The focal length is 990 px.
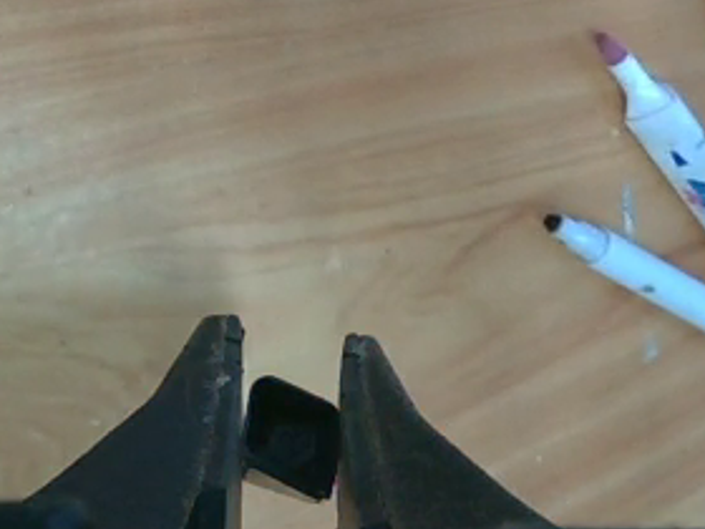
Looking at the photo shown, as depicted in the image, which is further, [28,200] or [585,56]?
[585,56]

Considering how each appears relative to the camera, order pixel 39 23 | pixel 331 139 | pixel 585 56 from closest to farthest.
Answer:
pixel 39 23
pixel 331 139
pixel 585 56

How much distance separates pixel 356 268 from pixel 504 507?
0.347ft

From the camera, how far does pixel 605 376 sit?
0.225m

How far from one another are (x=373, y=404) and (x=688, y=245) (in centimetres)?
14.7

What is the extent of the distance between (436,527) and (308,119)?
0.370 ft

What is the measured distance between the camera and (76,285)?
160mm

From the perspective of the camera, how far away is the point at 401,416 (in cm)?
10.8

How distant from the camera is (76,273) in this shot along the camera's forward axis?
160mm

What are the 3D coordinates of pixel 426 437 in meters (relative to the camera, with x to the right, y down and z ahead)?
(0.007, 0.018, 0.102)

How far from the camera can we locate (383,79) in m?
0.187

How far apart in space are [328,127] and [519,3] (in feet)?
0.171

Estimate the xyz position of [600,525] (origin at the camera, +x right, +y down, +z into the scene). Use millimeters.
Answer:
(56, 59, 228)

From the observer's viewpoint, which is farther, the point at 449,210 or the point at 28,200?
the point at 449,210

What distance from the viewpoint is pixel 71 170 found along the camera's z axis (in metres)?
0.158

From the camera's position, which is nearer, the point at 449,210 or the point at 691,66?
the point at 449,210

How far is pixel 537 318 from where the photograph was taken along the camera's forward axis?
213 millimetres

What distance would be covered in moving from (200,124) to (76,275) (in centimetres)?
3.3

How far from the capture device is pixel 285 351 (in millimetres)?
182

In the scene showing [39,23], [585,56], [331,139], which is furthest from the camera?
[585,56]

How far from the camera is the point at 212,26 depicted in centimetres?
16.8

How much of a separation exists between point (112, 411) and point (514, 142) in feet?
0.321

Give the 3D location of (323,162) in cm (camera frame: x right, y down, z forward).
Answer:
(-0.6, -1.9, 18.2)
